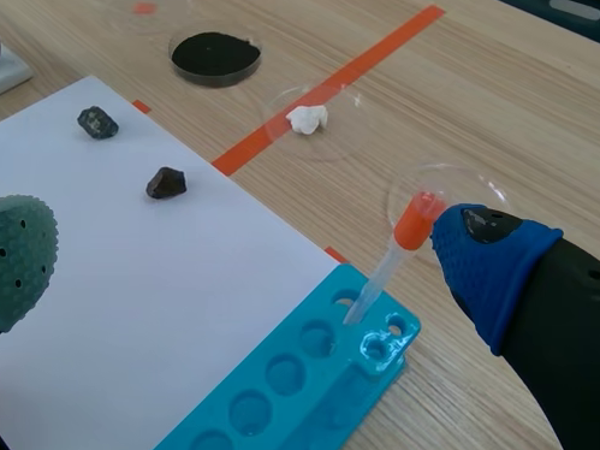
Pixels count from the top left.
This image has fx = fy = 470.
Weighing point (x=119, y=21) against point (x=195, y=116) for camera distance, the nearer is point (x=195, y=116).
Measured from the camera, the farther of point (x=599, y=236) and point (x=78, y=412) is point (x=599, y=236).
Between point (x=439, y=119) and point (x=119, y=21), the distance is 33.0cm.
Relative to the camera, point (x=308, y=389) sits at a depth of 23.6cm.
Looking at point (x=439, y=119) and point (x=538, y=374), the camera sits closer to point (x=538, y=374).
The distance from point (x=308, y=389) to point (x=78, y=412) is 13.1cm.
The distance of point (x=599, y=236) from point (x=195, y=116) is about 32.4cm.
